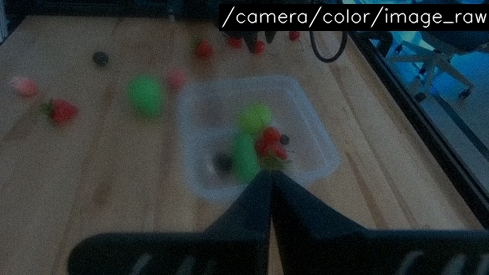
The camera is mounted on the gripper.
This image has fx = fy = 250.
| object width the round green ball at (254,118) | 2.1 inches |
